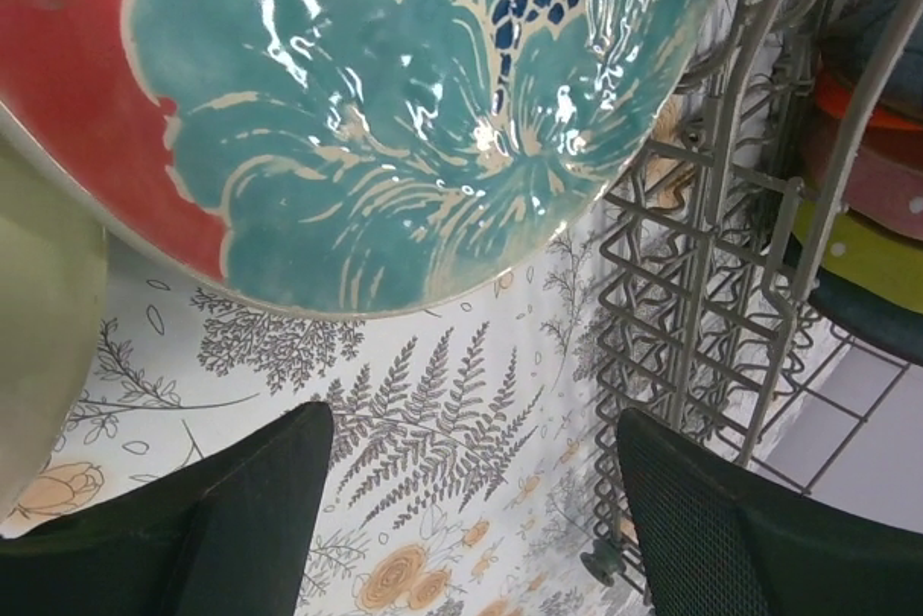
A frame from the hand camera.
Query: For the part of the dish rack at (710, 253) to be deleted by the crop, which half of the frame should be trimmed off, right or left?
Result: Right.
Query: Moving sideways, through which edge could the dish rack at (710, 253) leave the frame only after the longer trip: left or right?
Result: Left.
